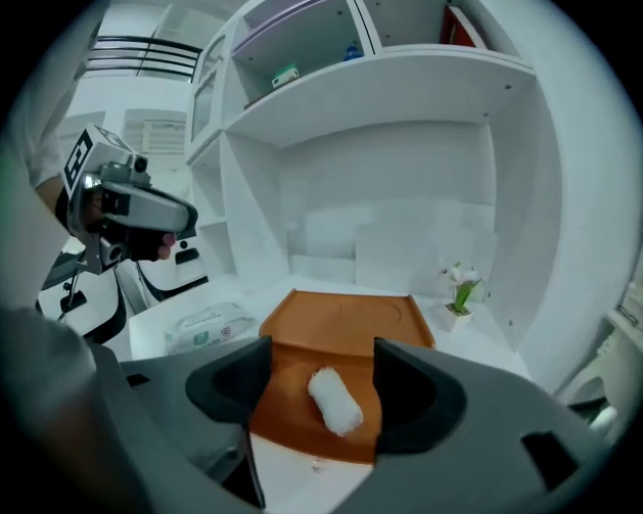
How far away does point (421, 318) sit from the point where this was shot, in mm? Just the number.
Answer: 199
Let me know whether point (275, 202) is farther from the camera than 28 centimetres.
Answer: Yes
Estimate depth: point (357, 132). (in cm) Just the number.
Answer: 40.5
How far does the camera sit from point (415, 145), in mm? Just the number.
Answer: 341
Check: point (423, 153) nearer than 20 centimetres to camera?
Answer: No
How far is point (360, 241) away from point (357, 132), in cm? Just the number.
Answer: 35.4
